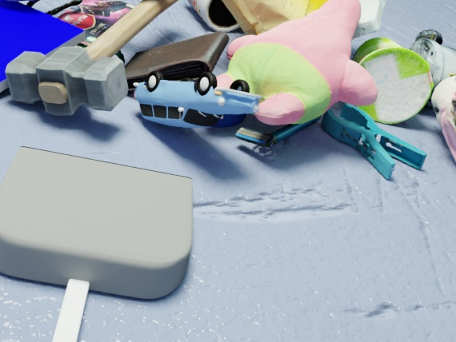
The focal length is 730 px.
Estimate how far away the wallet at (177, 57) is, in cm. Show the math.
Edge pixels: (125, 64), (218, 60)
Physical span across the line of sight ≈ 10.7 cm
Span in the image = sqrt((218 - 125)^2 + (64 - 60)^2) = 93 px
Distance = focal length * physical span / span in the image = 730 * 10.7 / 93 = 84.0 cm
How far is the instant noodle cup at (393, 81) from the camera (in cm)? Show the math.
Edge pixels: (389, 38), (389, 124)
Physical span across the line of sight ≈ 11.0 cm
Span in the image = 124 - 38 = 86 px
Distance = focal length * physical span / span in the image = 730 * 11.0 / 86 = 93.4 cm
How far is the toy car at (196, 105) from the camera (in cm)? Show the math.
Edge pixels: (133, 96), (255, 112)
Physical span across the line of sight ≈ 12.4 cm
Span in the image = sqrt((255 - 133)^2 + (112 - 96)^2) = 123 px
Distance = focal length * physical span / span in the image = 730 * 12.4 / 123 = 73.6 cm
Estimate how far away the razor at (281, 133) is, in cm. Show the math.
Edge pixels: (235, 134), (317, 118)
Physical span across the line of sight ≈ 9.4 cm
Span in the image = sqrt((317 - 235)^2 + (134 - 118)^2) = 84 px
Distance = focal length * physical span / span in the image = 730 * 9.4 / 84 = 81.7 cm
